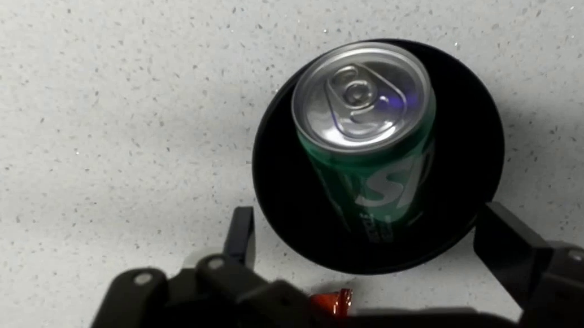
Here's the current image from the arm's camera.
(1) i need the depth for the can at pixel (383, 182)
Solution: The camera is 16.8 cm from the can at pixel (383, 182).
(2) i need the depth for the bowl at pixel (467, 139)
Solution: The camera is 20.6 cm from the bowl at pixel (467, 139).
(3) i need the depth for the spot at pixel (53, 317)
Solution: The camera is 30.6 cm from the spot at pixel (53, 317).
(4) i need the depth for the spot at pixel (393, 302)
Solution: The camera is 30.4 cm from the spot at pixel (393, 302).
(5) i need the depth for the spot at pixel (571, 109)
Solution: The camera is 25.4 cm from the spot at pixel (571, 109).
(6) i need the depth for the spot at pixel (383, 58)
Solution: The camera is 15.7 cm from the spot at pixel (383, 58).
